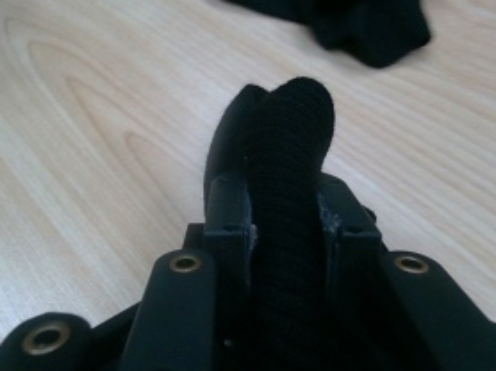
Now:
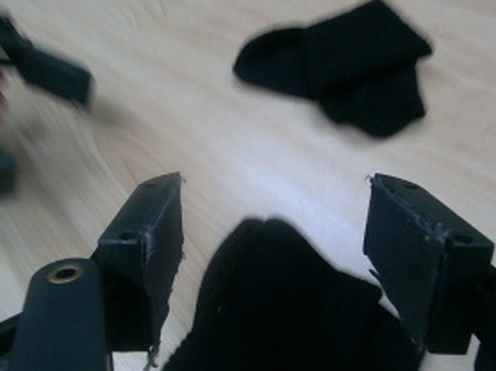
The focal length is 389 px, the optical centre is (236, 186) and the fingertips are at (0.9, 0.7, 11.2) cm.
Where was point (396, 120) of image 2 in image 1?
[397, 46]
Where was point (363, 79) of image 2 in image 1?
out of view
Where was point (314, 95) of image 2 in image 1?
[302, 12]
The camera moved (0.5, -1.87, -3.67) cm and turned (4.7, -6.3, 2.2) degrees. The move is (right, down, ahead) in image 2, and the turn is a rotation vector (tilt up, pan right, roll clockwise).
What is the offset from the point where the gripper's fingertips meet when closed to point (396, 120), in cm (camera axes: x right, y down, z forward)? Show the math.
Same point in image 1: (397, 46)
Lens distortion: small
With the camera's turn undone = (397, 46) rotated by (-4.7, 6.3, -2.2) degrees = (439, 68)
Parallax in y = 68 - 120 = -52 px
Pixels from centre = 68 - 186 = -118 px
Depth = (focal length * move down - pixels from centre * move ahead) / parallax = (389 * (-1.87) - (-118) * (-3.67)) / (-52) = (-727.43 - 433.06) / (-52) = -1160.49 / (-52) = 22.3 cm
Right of the camera = (x - centre x) * depth / focal length = (396 - 236) * 22.3 / 389 = 9.2 cm
Down from the camera = (y - centre y) * depth / focal length = (120 - 186) * 22.3 / 389 = -3.8 cm
Offset = (right, down, depth) - fingertips = (9.2, -3.8, 22.3) - (0.9, 0.7, 11.2) = (8.3, -4.5, 11.1) cm
Would the fingertips close on that exact spot? no
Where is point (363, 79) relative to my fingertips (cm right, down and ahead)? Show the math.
Same point in image 1: out of view, so can't triangulate
Depth by eye ~ 22.2 cm
Right of the camera = (x - centre x) * depth / focal length = (363 - 236) * 22.2 / 389 = 7.2 cm
Down from the camera = (y - centre y) * depth / focal length = (79 - 186) * 22.2 / 389 = -6.1 cm
Offset = (right, down, depth) - fingertips = (7.2, -6.1, 22.2) - (0.9, 0.7, 11.2) = (6.3, -6.8, 11.0) cm
Would the fingertips close on that exact spot? no
